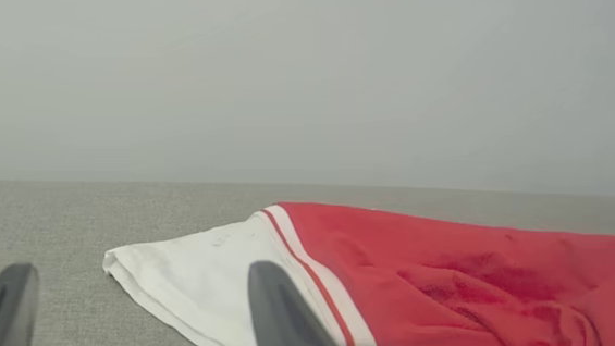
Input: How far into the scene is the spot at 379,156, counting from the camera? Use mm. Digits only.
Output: 705
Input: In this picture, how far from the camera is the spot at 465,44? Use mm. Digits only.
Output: 672
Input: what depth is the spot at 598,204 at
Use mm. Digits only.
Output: 551
